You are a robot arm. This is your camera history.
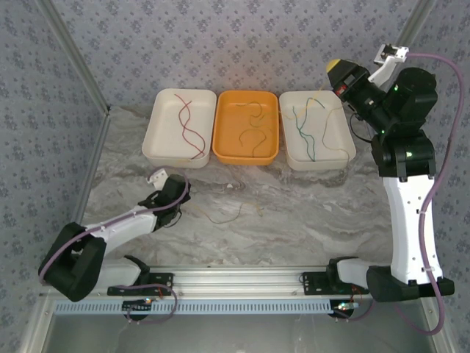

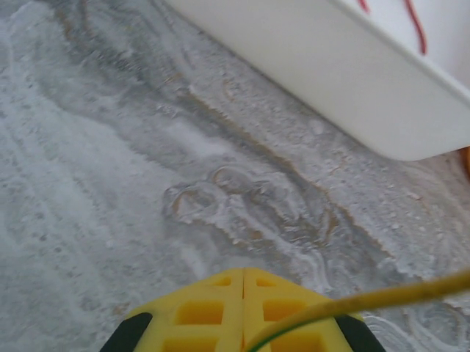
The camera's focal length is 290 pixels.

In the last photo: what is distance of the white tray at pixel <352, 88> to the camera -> ~15.0 cm
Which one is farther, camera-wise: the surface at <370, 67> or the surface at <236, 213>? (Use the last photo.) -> the surface at <236, 213>
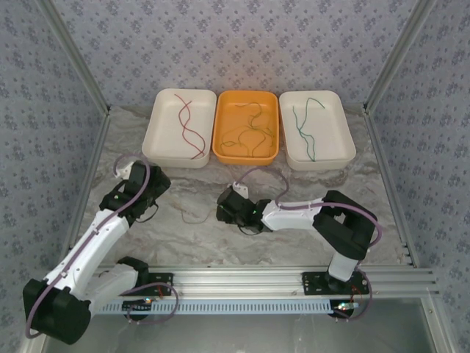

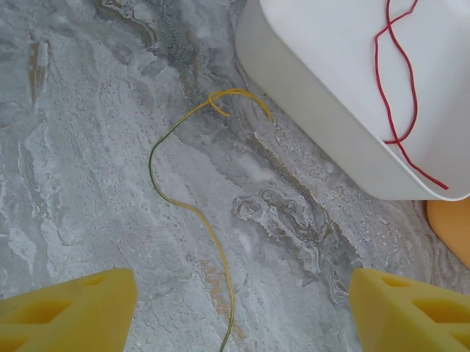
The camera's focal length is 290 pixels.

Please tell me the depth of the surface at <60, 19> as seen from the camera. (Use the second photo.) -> ~15.8 cm
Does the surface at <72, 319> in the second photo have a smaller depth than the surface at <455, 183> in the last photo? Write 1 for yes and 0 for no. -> 1
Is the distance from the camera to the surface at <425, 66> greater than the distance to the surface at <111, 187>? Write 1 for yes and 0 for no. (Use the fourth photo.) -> 1
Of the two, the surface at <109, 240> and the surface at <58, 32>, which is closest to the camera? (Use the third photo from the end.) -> the surface at <109, 240>
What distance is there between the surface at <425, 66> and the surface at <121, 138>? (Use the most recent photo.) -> ~37.0 cm
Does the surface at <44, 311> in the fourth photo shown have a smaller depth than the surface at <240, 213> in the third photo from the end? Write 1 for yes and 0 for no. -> 1
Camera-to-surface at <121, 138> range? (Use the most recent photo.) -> ~22.5 cm
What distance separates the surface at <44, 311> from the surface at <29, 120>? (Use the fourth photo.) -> ~18.3 cm
